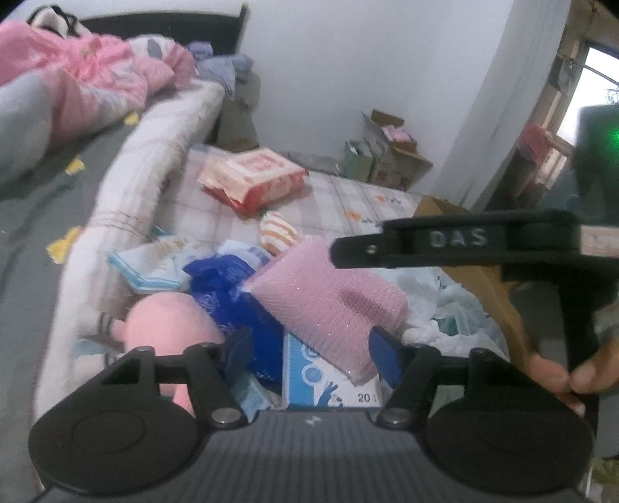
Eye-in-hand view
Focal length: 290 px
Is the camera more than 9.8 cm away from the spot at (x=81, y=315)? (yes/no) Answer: Yes.
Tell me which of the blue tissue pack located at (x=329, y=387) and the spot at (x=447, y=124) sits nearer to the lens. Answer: The blue tissue pack located at (x=329, y=387).
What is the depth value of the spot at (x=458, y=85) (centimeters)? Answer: 135.0 cm.
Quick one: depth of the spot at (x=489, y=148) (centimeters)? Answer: 144.7 cm.
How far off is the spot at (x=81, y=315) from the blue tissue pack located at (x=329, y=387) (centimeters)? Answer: 20.5 cm.
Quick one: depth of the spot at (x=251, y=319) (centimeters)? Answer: 21.8 cm.
